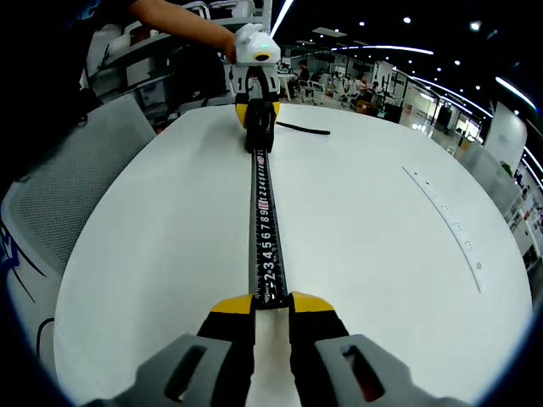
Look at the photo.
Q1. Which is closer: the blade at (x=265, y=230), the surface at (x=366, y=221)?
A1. The blade at (x=265, y=230).

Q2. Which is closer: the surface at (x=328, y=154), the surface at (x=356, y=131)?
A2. The surface at (x=328, y=154).

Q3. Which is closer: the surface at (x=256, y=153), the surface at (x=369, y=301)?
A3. The surface at (x=369, y=301).

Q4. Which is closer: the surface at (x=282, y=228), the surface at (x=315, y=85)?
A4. The surface at (x=282, y=228).

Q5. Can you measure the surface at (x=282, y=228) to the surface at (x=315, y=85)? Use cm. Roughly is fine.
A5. 488 cm.

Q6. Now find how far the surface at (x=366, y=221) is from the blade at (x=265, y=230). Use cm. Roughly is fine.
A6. 12 cm.

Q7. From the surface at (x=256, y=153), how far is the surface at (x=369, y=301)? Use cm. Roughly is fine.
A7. 24 cm.

